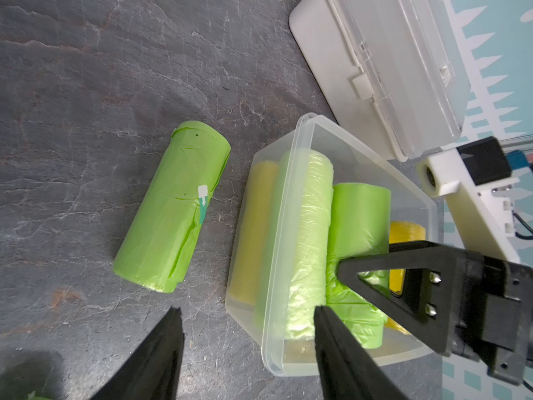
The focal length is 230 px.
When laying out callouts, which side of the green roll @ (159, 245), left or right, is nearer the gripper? Right.
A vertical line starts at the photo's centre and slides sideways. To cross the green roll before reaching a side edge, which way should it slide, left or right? Left.
